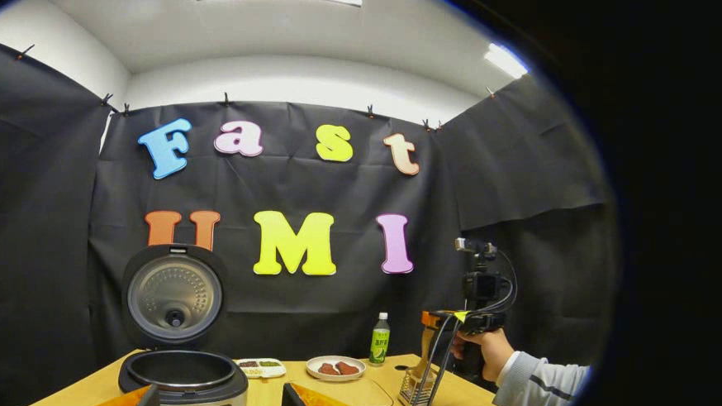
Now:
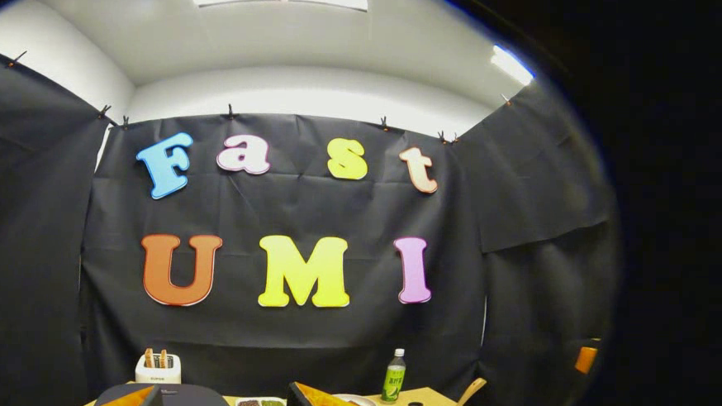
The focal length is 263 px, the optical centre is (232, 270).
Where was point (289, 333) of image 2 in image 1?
[282, 299]
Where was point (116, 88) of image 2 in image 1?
[115, 77]
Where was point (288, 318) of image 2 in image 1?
[281, 285]
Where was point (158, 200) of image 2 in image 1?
[159, 180]
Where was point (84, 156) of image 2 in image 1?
[89, 141]
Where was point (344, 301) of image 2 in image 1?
[331, 270]
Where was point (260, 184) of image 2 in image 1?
[254, 166]
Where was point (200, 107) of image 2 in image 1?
[196, 94]
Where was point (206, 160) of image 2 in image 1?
[203, 144]
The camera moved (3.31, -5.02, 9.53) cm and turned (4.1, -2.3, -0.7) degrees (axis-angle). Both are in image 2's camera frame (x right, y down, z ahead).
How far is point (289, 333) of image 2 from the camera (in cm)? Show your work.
Same point in image 1: (282, 299)
Lens distortion: too large to triangulate
Estimated depth: about 88.1 cm
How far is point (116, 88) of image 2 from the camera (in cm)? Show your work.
Same point in image 1: (115, 77)
Lens distortion: too large to triangulate
Estimated depth: about 132.2 cm
